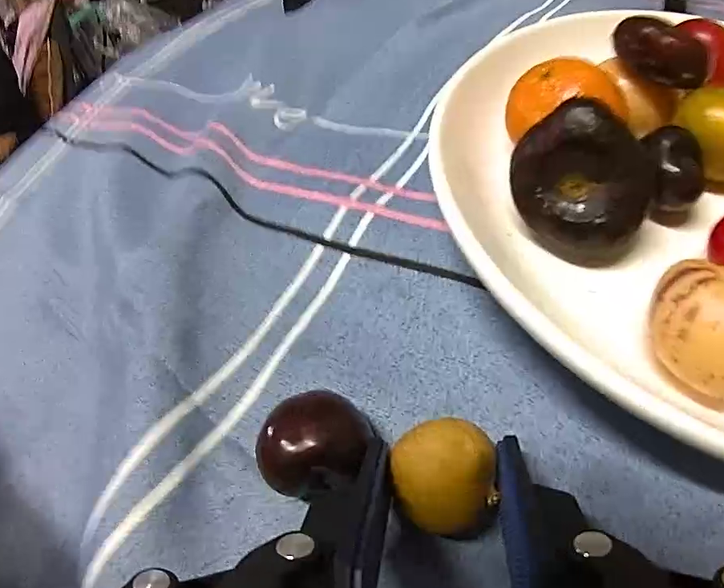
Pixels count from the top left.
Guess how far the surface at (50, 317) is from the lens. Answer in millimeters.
213 mm
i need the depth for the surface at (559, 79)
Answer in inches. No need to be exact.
6 in
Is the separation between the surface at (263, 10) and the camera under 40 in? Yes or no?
yes
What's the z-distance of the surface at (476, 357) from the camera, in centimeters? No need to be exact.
14 cm
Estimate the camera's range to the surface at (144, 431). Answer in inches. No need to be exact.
6 in
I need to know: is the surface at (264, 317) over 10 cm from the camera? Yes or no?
yes
